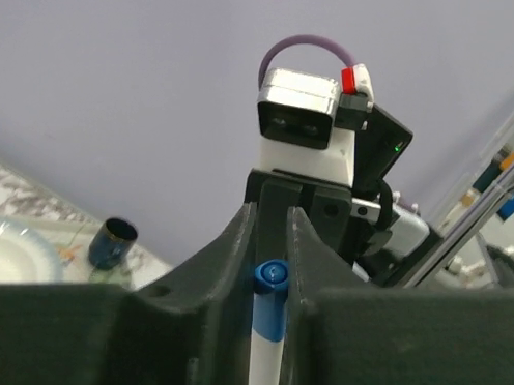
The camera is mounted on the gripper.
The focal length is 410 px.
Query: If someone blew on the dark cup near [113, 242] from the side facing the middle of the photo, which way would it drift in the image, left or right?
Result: left
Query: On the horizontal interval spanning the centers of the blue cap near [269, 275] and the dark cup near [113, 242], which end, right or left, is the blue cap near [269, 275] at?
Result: right
